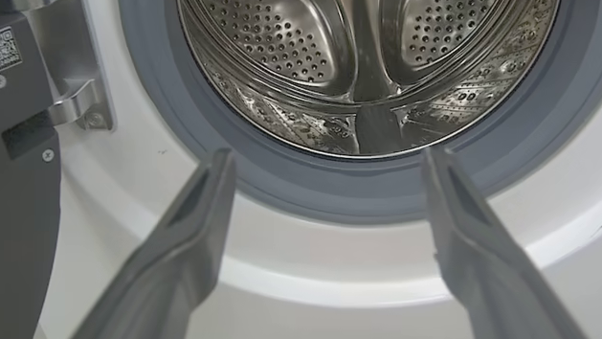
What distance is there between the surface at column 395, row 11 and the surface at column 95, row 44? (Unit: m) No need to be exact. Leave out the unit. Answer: 0.48
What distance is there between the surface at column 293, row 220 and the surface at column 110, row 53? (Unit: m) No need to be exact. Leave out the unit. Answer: 0.20
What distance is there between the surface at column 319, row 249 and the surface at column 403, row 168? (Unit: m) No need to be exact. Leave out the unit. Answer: 0.11
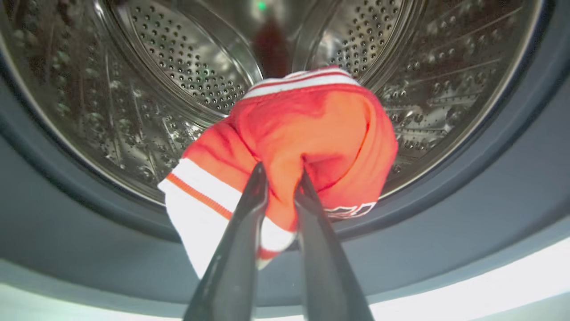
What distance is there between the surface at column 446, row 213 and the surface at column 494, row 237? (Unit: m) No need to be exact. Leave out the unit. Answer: 0.04
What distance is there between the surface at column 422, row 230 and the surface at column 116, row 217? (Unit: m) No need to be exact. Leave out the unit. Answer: 0.26
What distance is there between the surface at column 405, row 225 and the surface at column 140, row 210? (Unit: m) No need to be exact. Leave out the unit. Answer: 0.24
